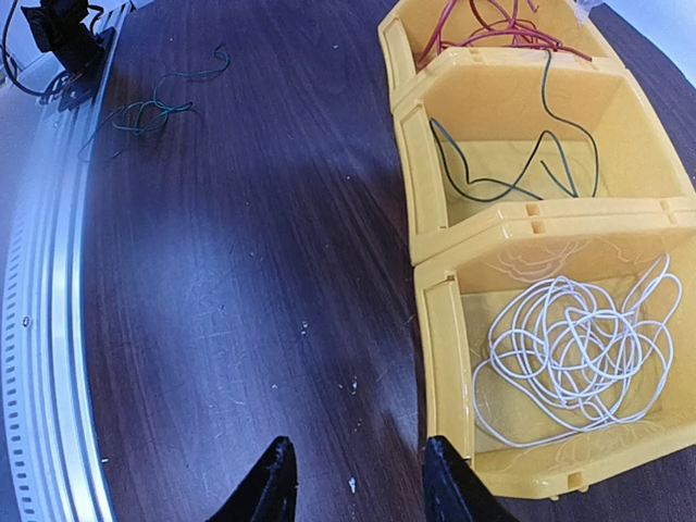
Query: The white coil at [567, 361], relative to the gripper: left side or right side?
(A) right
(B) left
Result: A
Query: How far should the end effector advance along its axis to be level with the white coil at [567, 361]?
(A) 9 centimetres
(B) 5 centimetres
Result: A
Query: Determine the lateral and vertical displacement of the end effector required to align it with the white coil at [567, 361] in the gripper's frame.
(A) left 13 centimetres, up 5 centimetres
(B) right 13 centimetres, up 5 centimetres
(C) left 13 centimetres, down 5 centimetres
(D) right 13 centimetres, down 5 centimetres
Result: D
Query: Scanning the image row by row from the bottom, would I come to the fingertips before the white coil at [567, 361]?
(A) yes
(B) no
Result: A
